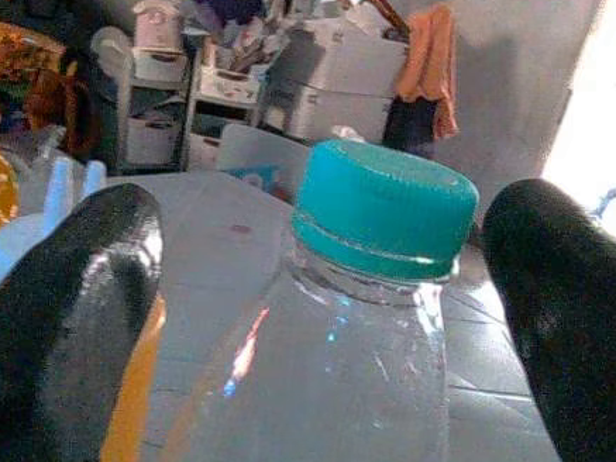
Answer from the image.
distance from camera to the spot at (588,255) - 3.0 inches
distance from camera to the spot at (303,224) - 3.9 inches
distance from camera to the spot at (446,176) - 3.9 inches
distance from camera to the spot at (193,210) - 25.0 inches
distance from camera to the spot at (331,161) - 3.7 inches
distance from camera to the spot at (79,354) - 2.5 inches
